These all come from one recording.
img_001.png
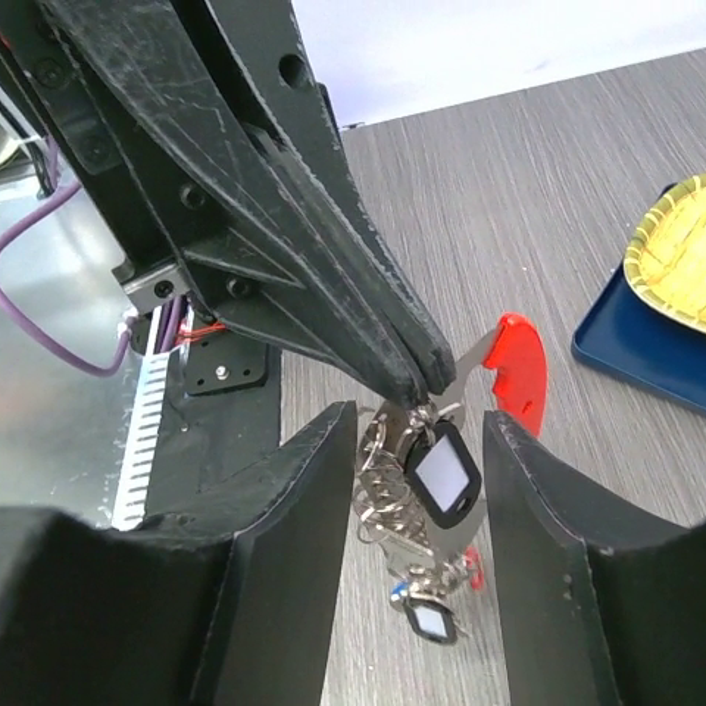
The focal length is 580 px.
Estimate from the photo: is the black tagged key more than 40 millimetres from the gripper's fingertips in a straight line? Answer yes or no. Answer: No.
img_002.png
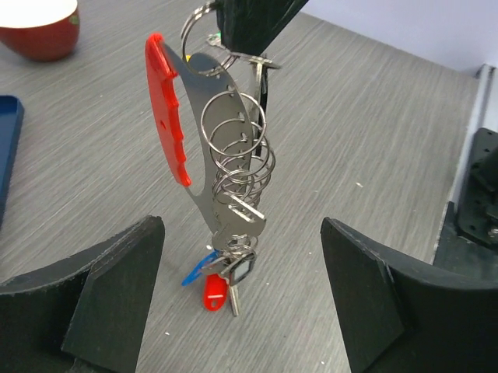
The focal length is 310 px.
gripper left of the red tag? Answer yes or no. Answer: No.
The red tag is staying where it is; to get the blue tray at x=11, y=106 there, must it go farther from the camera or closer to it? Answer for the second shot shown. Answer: closer
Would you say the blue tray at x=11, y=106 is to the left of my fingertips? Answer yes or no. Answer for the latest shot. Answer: Yes.
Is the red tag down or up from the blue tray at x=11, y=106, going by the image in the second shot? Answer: down
